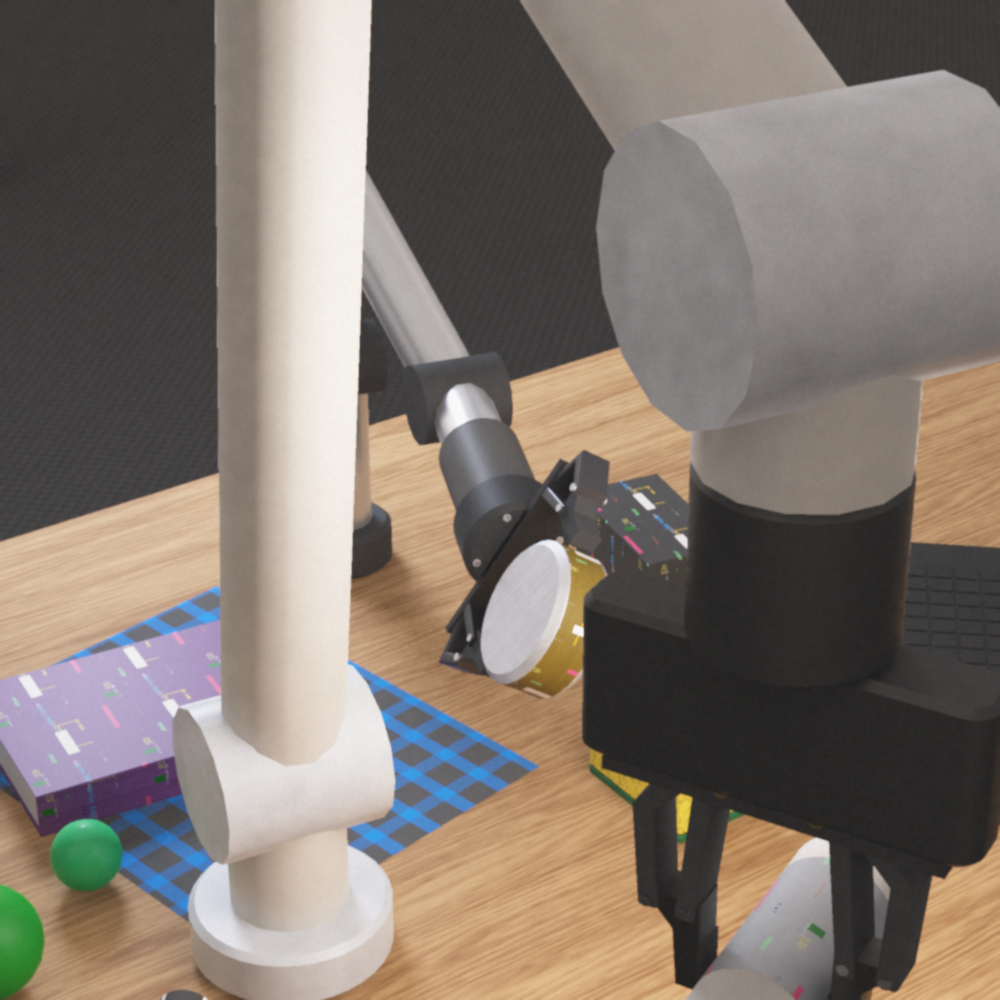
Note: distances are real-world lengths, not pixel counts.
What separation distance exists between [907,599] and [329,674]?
1.914 ft

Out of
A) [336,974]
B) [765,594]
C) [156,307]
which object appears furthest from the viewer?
[156,307]

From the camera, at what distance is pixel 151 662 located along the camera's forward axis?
155.4 centimetres

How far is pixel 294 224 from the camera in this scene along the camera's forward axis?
1.040 meters

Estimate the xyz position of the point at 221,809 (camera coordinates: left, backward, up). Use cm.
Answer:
(14.9, -123.6, -16.6)

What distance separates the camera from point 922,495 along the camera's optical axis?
5.970 ft

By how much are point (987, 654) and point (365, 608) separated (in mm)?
443

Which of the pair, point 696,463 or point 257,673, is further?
point 257,673

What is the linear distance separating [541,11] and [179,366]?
3.048 meters

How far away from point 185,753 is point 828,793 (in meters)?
0.611

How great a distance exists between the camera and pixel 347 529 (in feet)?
3.852

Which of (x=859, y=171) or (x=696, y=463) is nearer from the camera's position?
(x=859, y=171)

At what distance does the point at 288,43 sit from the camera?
98.7 cm

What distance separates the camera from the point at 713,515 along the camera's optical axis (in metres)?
0.695

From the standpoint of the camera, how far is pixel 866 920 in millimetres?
775

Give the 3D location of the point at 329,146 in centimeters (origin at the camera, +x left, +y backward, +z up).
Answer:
(7.6, -102.3, 15.7)

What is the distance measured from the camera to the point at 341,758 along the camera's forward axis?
49.28 inches
